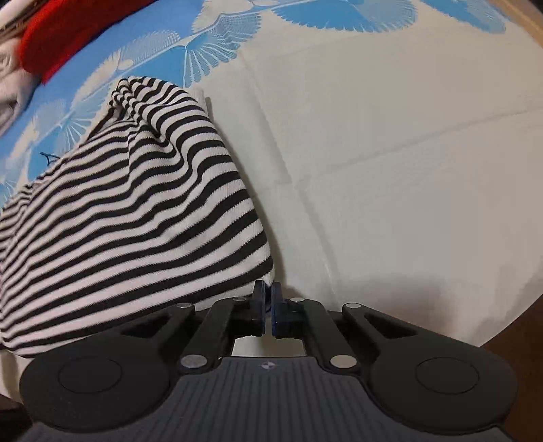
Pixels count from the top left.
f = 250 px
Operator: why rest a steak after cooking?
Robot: Resting lets the juices settle so less runs out when you cut it.
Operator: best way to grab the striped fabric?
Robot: Pinch a loose edge or raised fold gently and lift slowly so the cloth underneath doesn't come with it.
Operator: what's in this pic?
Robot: A piece of striped fabric lies on a pale cloth surface, with a black gripper at the bottom of the frame.
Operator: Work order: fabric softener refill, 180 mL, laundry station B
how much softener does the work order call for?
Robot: 180 mL
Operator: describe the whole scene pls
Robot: A wrist or hand-held camera looks down at a striped piece of fabric lying on a pale cloth with a blue printed pattern along the top. Some red material and a pale bundle show in the top left corner. The black gripper fills the bottom edge, and a brown surface shows at the right.
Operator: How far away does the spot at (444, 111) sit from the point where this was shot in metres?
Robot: About 0.200 m.
